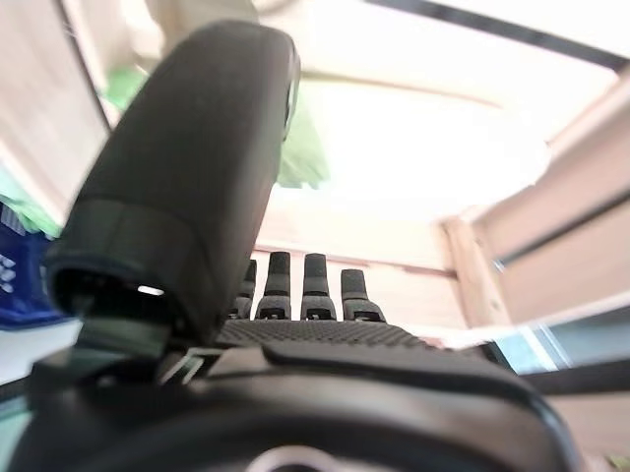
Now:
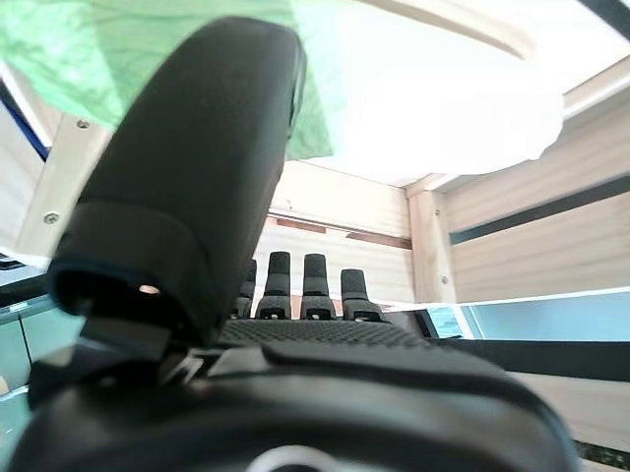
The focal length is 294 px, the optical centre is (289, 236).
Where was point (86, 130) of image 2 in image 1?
hidden
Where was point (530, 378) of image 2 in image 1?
[607, 406]
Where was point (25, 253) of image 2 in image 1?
hidden
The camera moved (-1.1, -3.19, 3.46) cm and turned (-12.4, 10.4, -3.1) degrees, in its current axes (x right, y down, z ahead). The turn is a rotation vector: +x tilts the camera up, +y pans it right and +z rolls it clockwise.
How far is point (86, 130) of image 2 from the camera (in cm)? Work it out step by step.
In image 1: hidden, so can't triangulate
Estimated depth: about 21.4 cm
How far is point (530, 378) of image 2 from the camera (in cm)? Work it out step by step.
In image 1: (607, 406)
Lens distortion: too large to triangulate
Estimated depth: about 24.9 cm
